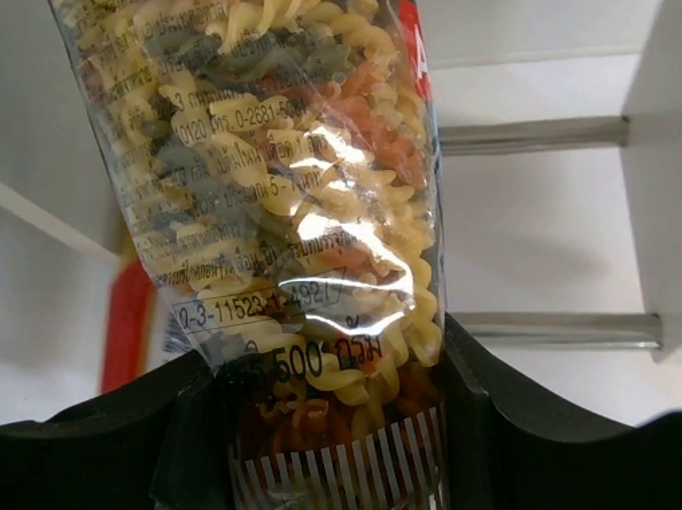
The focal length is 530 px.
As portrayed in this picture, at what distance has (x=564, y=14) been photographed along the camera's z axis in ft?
1.419

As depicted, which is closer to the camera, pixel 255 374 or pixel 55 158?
pixel 255 374

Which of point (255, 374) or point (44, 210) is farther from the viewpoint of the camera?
point (44, 210)

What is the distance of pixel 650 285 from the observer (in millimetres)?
350

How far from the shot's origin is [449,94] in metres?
0.512

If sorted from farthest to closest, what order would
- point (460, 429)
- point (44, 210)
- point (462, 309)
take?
point (462, 309), point (44, 210), point (460, 429)

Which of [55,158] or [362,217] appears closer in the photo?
[362,217]

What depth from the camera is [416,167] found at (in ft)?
0.325

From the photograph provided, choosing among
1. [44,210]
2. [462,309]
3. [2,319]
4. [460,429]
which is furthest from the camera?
[462,309]

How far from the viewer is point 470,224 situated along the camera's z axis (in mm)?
475

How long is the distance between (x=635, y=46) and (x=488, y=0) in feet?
0.517

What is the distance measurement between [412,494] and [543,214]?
41.0cm

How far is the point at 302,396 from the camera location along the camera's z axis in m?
0.094

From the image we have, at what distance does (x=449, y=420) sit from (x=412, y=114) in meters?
0.057

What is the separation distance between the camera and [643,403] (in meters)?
0.410

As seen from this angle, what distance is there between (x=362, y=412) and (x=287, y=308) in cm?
2.3

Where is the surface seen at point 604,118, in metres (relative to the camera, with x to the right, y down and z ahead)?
(0.208, -0.108, 0.401)

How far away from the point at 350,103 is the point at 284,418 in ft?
0.187

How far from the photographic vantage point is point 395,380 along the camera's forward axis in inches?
3.80

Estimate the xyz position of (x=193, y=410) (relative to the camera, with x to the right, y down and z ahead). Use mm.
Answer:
(-23, 24, 84)

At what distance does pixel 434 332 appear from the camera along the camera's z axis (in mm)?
102

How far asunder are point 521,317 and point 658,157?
139mm

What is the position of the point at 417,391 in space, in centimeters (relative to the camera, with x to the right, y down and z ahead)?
(1.4, 2.6, 9.8)
